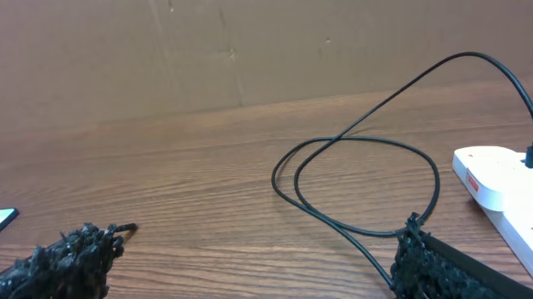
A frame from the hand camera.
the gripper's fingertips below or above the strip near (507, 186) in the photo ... below
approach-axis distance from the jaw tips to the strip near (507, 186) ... 14.3 centimeters
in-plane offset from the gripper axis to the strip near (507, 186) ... right 21.7 centimeters, down 7.6 centimeters
